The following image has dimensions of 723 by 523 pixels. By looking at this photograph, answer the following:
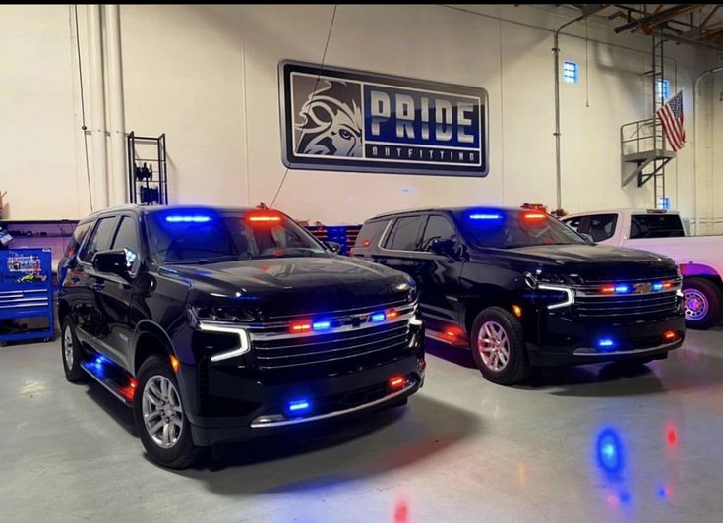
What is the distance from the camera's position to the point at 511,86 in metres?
13.0

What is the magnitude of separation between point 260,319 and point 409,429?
1596 millimetres

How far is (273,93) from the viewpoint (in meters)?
10.1

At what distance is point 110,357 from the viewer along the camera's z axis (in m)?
3.89

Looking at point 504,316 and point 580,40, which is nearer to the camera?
point 504,316

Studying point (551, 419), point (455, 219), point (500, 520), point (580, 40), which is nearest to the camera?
point (500, 520)

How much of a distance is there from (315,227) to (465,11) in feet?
21.7

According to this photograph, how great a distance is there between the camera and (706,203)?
666 inches

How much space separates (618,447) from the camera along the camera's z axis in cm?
336

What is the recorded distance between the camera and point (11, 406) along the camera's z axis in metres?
4.47

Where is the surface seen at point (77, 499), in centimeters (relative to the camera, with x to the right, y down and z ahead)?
(-156, 131, 284)

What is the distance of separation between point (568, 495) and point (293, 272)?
1.98 metres

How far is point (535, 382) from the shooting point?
4.83 metres

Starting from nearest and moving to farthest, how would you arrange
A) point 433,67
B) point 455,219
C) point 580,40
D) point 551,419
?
1. point 551,419
2. point 455,219
3. point 433,67
4. point 580,40

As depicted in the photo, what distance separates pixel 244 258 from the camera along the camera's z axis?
371 centimetres

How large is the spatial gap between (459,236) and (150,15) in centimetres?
717

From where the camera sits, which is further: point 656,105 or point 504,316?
point 656,105

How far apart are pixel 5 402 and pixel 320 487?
11.1 ft

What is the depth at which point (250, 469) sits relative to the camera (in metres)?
3.13

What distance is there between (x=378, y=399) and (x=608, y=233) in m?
5.94

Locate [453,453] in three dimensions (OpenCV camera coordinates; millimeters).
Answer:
(595, 1237, 3326)

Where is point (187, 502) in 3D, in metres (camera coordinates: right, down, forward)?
(-0.93, 1.29, 2.76)

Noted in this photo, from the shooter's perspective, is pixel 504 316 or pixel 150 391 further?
pixel 504 316
